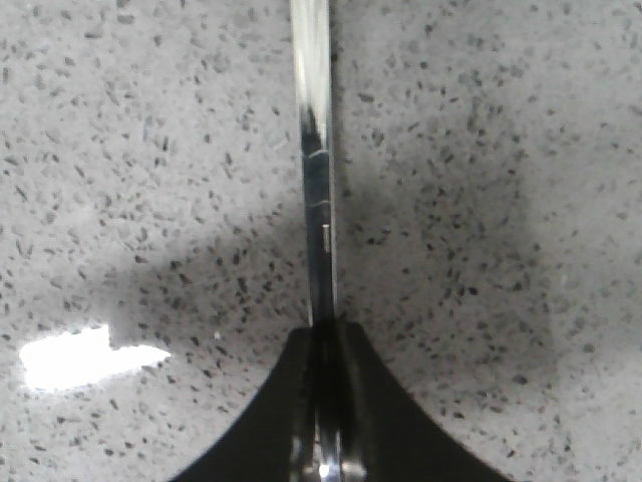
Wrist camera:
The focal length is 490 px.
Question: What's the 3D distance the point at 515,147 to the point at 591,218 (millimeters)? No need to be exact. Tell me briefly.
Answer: approx 26 mm

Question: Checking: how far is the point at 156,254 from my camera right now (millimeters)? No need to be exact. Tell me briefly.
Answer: Depth: 119 mm.

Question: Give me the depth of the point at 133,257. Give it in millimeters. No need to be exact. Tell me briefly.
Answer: The depth is 119 mm.

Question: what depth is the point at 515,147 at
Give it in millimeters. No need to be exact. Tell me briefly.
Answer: Its depth is about 119 mm.

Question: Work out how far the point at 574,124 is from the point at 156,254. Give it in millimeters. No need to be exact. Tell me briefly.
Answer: 104 mm or so.

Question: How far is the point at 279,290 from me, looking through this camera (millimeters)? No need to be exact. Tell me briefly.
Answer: Approximately 122 mm.

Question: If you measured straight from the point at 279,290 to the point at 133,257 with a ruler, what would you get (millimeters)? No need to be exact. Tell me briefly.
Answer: Roughly 36 mm.

